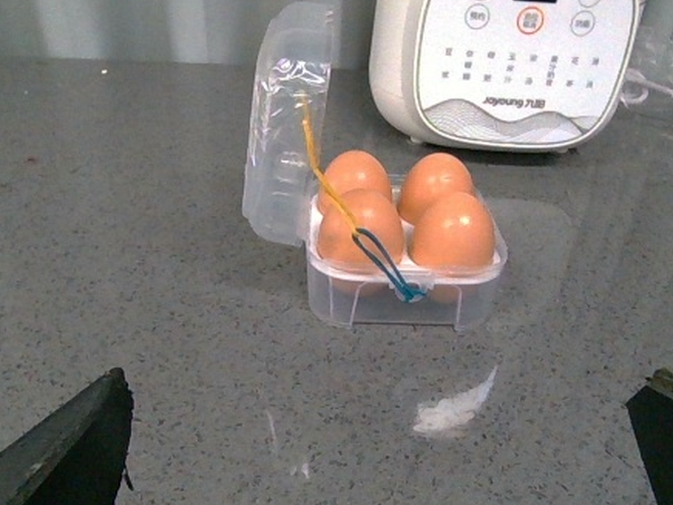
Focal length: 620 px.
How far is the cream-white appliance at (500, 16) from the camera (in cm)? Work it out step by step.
Real size ≈ 19.1 cm
Edges: (375, 16), (639, 16)
Apparent size = 639 - 375 = 264 px
Distance from the camera = focal length · real size / apparent size = 620 · 19.1 / 264 = 44.9 cm
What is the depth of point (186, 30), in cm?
70.7
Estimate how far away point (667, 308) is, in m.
0.339
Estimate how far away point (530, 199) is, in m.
0.445
